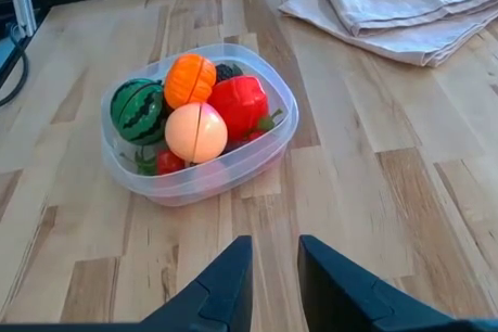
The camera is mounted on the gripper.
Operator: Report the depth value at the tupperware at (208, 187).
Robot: The tupperware at (208, 187) sits about 26.5 cm away.
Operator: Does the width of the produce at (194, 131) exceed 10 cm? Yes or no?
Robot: no
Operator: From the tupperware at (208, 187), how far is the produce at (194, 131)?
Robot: 4.3 cm
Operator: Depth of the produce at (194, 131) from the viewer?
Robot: Close to 26.3 cm.
